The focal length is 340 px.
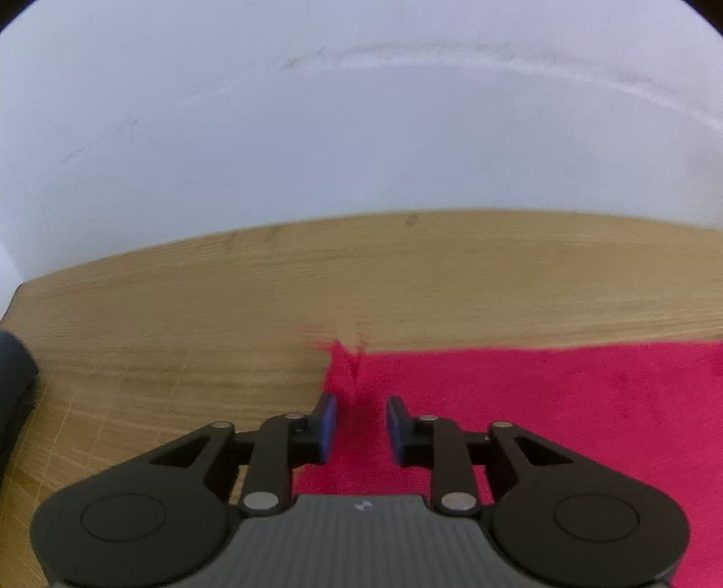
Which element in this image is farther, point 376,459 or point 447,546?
point 376,459

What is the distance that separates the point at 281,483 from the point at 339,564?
2.6 cm

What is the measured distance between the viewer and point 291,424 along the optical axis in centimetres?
9.8

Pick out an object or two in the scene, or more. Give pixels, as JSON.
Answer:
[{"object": "wall", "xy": [362, 136]}, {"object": "table", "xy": [226, 317]}]

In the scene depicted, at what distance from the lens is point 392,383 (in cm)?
19.6

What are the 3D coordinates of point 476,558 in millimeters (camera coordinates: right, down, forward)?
(19, 40, 42)

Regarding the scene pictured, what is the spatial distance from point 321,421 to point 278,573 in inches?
2.56

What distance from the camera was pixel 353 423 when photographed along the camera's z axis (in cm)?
18.3

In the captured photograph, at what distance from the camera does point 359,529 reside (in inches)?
2.00

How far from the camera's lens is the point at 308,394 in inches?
7.75

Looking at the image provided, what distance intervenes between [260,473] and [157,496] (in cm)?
2.5

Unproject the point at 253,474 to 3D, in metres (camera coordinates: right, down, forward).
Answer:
(-0.024, 0.037, 0.068)

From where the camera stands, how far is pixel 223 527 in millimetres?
48

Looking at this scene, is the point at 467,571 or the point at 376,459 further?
the point at 376,459

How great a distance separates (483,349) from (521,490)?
15.1 centimetres

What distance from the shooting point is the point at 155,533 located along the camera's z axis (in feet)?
0.139

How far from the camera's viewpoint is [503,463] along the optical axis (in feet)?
0.249
